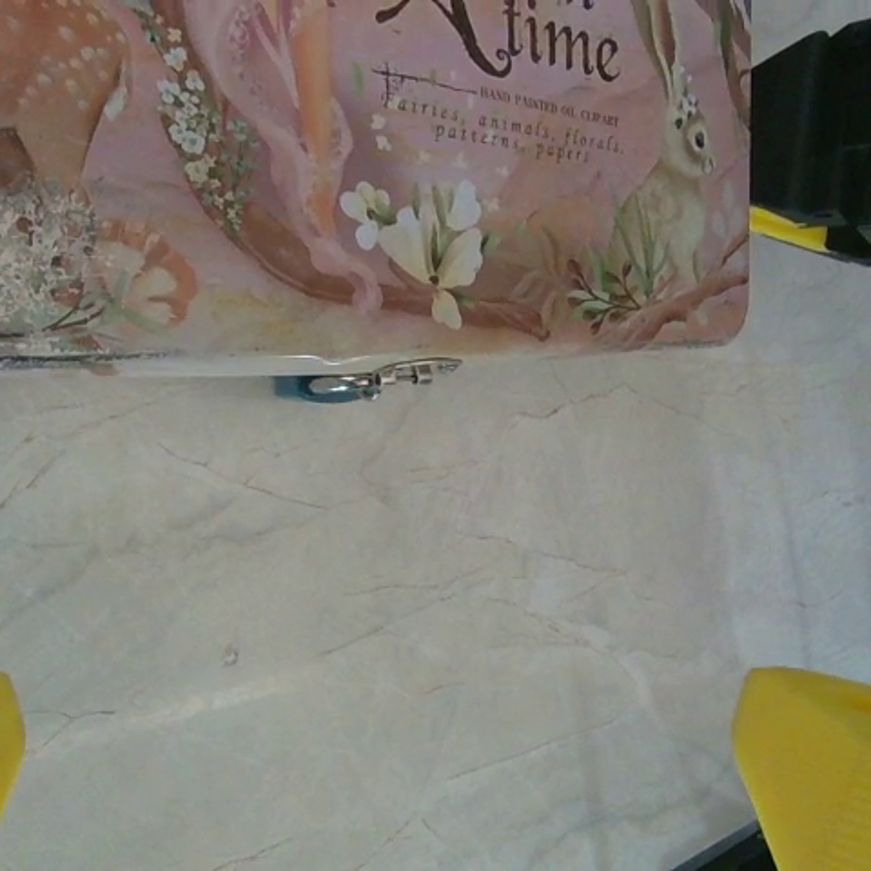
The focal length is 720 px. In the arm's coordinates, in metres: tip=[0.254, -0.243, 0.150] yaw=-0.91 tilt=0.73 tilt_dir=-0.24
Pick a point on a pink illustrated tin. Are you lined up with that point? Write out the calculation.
Pink illustrated tin: pixel (345, 164)
Spot straight below the gripper: (106, 552)
Error right in the picture ≈ 0.025 m
Error up in the picture ≈ 0.087 m
Picture right, in the arm's axes = (cos(yaw), sin(yaw)) = (cos(-0.91), sin(-0.91)) = (0.614, -0.790)
Picture up, in the arm's axes = (-sin(yaw), cos(yaw)) = (0.790, 0.614)
Move = error right · picture right + error up · picture up = 0.025 · (0.614, -0.790) + 0.087 · (0.790, 0.614) = (0.084, 0.034) m
New position = tip + move = (0.254, -0.243) + (0.084, 0.034) = (0.338, -0.209) m
Distance to move = √(0.084² + 0.034²) = 0.091 m
Lined up (within 0.02 m)? 0.091 ≥ 0.02, so no
